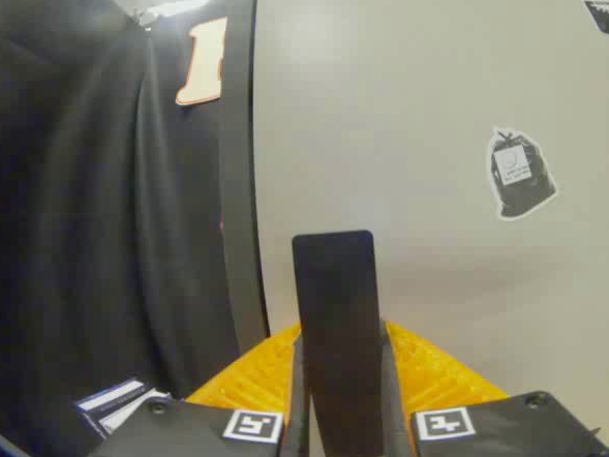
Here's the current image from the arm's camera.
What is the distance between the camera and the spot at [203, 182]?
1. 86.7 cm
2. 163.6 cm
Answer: 1
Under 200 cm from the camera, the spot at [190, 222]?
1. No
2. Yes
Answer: 2
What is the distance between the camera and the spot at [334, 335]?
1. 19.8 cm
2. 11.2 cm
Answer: 2
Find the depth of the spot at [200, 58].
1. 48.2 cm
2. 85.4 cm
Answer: 2
